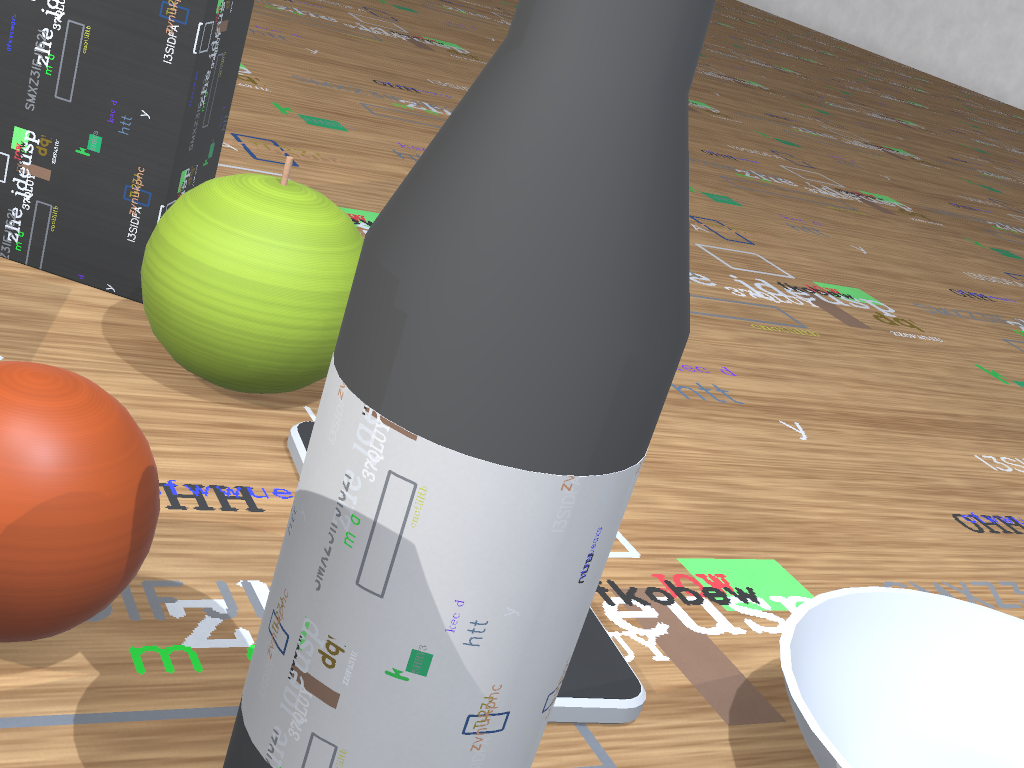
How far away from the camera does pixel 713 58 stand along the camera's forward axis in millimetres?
2428

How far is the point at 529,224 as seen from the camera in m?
0.209

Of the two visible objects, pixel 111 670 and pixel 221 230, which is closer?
pixel 111 670

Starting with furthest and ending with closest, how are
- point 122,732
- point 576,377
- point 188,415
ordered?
point 188,415 → point 122,732 → point 576,377

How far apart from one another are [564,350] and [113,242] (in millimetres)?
371

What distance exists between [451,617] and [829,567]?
0.310 metres

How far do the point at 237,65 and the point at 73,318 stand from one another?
0.435ft

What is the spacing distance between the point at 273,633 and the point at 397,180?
2.117 ft

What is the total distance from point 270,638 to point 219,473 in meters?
0.191

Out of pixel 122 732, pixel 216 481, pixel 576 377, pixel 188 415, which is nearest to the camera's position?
pixel 576 377

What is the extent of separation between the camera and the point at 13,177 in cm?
53.4

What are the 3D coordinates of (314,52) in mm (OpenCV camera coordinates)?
(-181, -304, 1223)

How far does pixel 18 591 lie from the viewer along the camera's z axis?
0.958ft

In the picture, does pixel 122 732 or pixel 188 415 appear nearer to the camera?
pixel 122 732

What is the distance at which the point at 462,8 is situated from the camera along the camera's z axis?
194.6cm

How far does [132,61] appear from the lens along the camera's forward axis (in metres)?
0.512

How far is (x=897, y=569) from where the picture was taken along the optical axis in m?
0.524

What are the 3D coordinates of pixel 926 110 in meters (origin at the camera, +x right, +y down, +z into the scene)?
(0.871, -0.575, 2.801)

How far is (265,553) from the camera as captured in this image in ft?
1.297

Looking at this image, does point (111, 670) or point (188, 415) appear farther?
point (188, 415)

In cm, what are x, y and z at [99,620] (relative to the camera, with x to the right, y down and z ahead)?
(-10.6, 6.1, 34.1)

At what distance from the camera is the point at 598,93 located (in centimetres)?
20.9

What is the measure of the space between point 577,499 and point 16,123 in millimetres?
385
